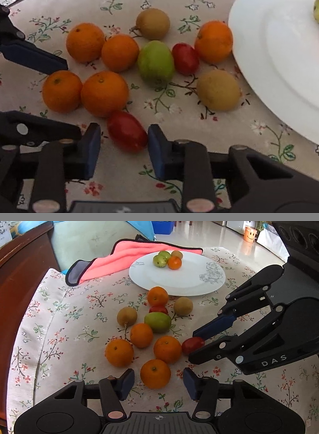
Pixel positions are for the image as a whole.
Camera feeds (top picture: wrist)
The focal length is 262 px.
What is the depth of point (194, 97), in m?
0.18
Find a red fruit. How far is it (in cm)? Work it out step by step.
Pixel: (128, 131)
Endpoints: (113, 113), (140, 151)
Apparent span = sqrt((140 - 113)**2 + (151 - 113)**2) = 47 px
Actual span ~ 3.0 cm
Distance = focal length * actual span / apparent span = 262 * 3.0 / 47 = 16.7 cm
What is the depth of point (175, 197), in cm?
14.1
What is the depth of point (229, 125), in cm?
16.4
